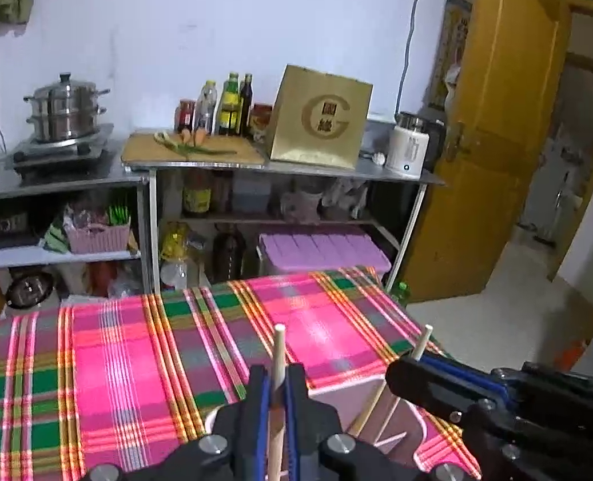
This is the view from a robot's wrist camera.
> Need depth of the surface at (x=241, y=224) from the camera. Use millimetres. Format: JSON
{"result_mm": 1554}
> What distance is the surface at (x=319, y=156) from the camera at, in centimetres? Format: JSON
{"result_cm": 115}
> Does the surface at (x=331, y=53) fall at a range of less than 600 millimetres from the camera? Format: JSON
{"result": false}
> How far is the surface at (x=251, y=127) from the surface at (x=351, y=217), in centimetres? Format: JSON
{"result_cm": 62}
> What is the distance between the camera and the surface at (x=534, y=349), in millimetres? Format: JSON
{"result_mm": 1635}
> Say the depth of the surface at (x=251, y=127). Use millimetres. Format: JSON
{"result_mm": 1386}
